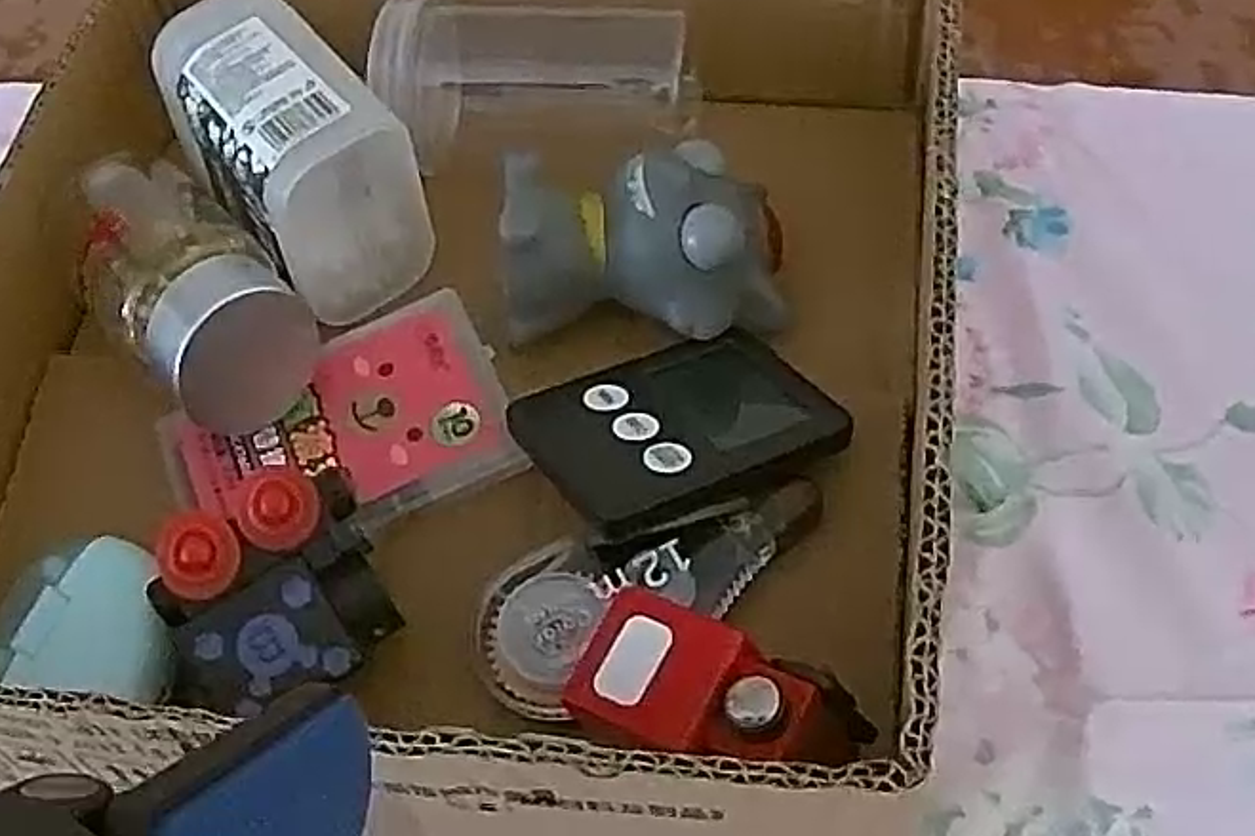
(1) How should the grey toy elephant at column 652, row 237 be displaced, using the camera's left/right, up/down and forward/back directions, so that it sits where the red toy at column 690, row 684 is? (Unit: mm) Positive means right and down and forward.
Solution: [+17, +91, -84]
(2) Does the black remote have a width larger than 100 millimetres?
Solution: No.
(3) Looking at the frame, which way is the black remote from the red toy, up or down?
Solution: up
